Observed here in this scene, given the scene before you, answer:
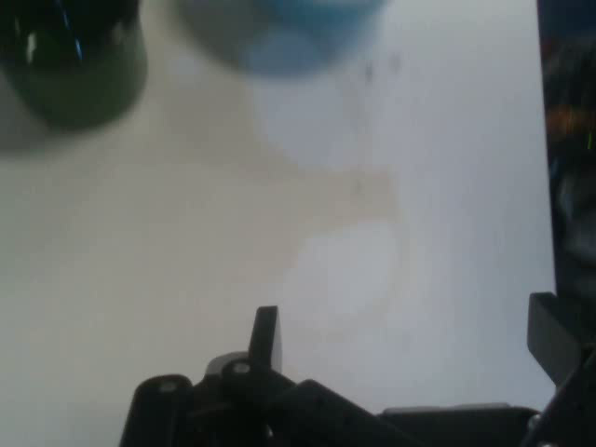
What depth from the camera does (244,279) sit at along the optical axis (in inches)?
12.36

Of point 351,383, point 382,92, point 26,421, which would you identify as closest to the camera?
point 26,421

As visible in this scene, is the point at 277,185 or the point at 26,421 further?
the point at 277,185

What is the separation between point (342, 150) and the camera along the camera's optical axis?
0.349m

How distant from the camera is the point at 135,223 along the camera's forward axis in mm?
312

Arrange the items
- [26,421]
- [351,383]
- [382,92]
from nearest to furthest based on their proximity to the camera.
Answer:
[26,421], [351,383], [382,92]

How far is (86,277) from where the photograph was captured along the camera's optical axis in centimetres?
29.9

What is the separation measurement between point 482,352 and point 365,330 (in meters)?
0.071

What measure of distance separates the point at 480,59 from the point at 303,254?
186 mm

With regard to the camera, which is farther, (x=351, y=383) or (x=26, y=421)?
(x=351, y=383)

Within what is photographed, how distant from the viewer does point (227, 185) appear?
0.328 meters

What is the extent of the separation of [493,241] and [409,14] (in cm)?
16.0

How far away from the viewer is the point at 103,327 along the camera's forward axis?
0.294 meters

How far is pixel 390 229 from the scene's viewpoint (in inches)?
13.39

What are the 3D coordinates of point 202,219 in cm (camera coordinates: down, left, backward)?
(-0.2, 5.5, -32.0)

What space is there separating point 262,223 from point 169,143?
0.071 m

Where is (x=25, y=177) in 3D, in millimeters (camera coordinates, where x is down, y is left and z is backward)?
(-24, 147, -306)

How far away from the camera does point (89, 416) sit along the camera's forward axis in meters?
0.280

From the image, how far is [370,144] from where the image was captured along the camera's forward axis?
353mm

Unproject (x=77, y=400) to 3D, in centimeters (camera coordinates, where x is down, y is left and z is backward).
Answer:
(8.8, 10.9, -28.1)

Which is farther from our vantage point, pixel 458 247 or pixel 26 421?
pixel 458 247

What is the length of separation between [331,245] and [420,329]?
0.070m

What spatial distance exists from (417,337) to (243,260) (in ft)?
0.358
